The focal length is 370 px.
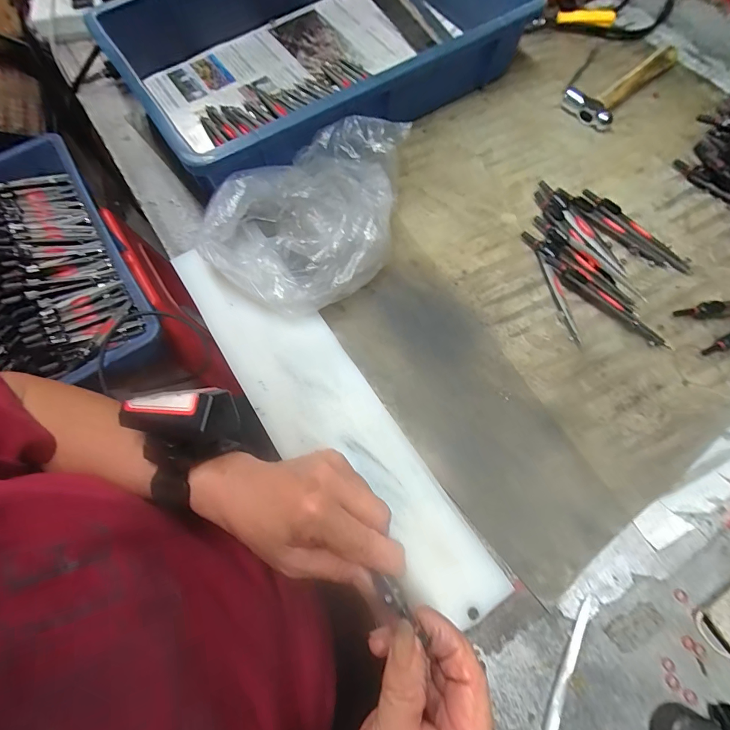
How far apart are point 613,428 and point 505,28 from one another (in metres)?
0.430

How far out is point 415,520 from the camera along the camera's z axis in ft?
0.947

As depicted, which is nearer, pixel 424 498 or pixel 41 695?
pixel 41 695

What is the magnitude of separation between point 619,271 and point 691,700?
0.340 metres

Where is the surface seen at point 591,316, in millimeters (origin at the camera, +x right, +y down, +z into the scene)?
(217, -46, 355)

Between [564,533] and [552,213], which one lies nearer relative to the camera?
[564,533]

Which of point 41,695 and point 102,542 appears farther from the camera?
point 102,542

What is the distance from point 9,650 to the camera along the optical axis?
0.489 ft

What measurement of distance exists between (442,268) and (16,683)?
1.264 feet

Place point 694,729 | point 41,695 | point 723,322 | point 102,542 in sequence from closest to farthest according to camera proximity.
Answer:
point 41,695, point 102,542, point 694,729, point 723,322

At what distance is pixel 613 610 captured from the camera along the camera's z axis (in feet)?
0.882

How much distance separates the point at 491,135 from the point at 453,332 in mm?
263

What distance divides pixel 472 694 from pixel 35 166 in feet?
2.838

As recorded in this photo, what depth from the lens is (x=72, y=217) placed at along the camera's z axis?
56.5 centimetres

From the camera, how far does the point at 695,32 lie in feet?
1.621

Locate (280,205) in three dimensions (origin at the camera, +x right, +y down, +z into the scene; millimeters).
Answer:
(-83, -157, 365)

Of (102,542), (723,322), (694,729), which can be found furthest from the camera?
(723,322)

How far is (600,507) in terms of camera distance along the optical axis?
0.291m

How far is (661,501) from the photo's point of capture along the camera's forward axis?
291 millimetres

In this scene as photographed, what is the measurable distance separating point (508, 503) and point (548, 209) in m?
0.300

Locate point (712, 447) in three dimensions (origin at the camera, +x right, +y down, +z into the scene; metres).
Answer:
(0.289, 0.068, 0.308)

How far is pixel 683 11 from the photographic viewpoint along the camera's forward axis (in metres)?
0.502

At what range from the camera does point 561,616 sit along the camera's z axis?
267 mm
